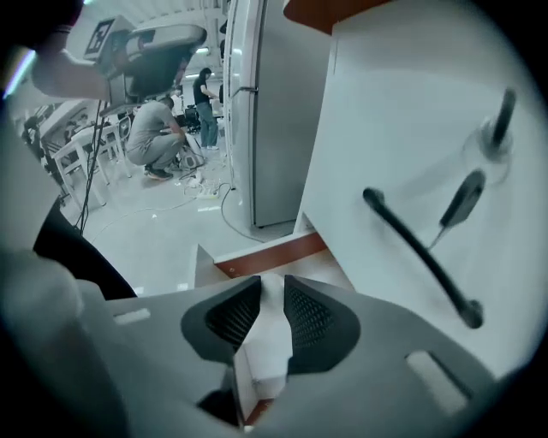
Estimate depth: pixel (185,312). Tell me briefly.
4.8 centimetres from the camera.

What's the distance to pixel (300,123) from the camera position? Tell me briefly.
About 46.2 centimetres.

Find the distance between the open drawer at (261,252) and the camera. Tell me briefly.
25.3 centimetres or so.

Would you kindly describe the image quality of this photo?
The photo is somewhat blurry, with a cool bluish tint and dark, rounded corners.

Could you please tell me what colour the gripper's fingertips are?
Black

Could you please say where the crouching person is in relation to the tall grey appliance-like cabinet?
The crouching person is to the left of the tall grey cabinet, further back in the room.

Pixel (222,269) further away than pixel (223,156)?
nope

